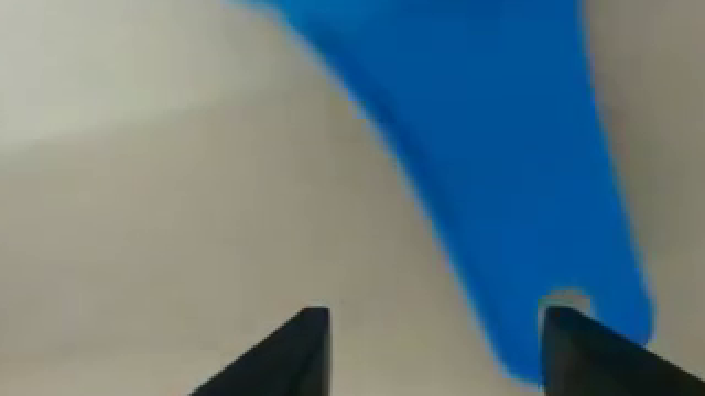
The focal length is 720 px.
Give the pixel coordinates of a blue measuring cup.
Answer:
[426, 5]

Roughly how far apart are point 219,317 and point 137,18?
0.206ft

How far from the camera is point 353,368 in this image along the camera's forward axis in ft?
0.506

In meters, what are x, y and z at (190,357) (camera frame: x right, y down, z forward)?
(-0.035, 0.035, 0.156)

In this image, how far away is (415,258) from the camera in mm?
141

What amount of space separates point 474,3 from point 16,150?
8.9cm

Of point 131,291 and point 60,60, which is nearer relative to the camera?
point 60,60

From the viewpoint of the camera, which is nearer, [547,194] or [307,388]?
[307,388]

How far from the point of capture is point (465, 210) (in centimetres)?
13.6

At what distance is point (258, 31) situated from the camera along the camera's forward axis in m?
0.124

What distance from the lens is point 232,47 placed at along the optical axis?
0.413ft

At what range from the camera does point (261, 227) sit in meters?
0.141

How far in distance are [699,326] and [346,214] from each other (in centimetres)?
7.6

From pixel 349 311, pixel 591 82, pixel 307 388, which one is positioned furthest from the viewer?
pixel 349 311

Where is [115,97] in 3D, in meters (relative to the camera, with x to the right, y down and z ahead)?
(-0.043, -0.018, 0.131)

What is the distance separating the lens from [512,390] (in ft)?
0.504

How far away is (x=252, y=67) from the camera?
0.127m

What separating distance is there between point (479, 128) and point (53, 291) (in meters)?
0.094
